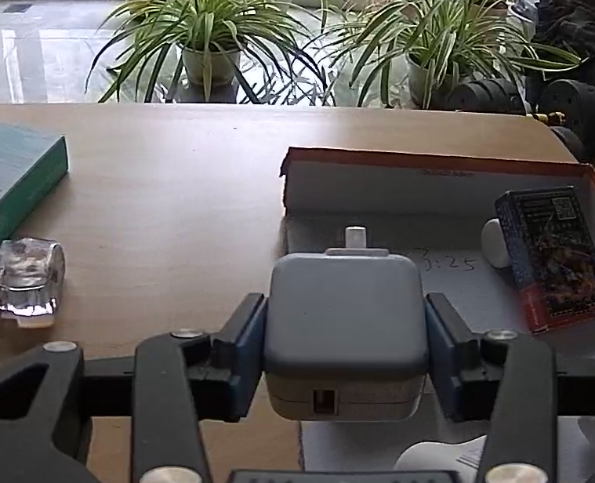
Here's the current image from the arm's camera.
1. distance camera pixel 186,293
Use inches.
13.3
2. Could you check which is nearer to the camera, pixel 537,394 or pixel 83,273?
pixel 537,394
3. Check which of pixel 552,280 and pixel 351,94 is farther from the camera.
pixel 351,94
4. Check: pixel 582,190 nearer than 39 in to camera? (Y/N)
Y.
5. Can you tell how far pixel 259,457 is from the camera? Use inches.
10.3
